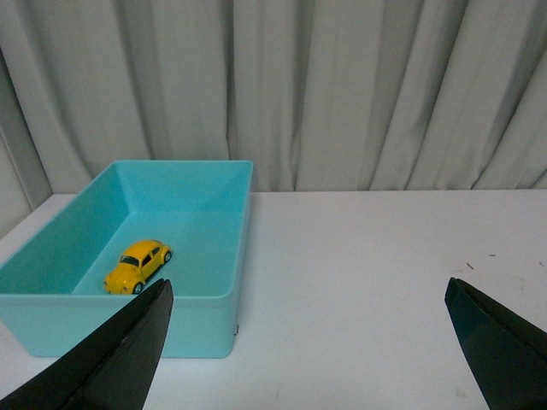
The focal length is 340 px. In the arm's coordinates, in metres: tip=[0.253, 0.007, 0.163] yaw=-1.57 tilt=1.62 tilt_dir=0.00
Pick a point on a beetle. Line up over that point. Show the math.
Beetle: pixel (138, 266)
Where the gripper would land: below the picture
Offset right in the picture ~ -0.171 m
Offset up in the picture ~ 0.263 m
Picture right, in the arm's axes = (cos(yaw), sin(yaw)) = (cos(-1.57), sin(-1.57)) = (0.001, -1.000)
Picture up, in the arm's axes = (-sin(yaw), cos(yaw)) = (1.000, 0.001)
Move = offset right * picture right + offset up * picture up = -0.171 * (0.001, -1.000) + 0.263 * (1.000, 0.001) = (0.263, 0.171) m
Goal = tip + move = (0.253, 0.007) + (0.263, 0.171) = (0.516, 0.178) m
Length of the move = sqrt(0.263**2 + 0.171**2) = 0.314 m
Lined up before the move (within 0.02 m)? 0.314 >= 0.02, so no
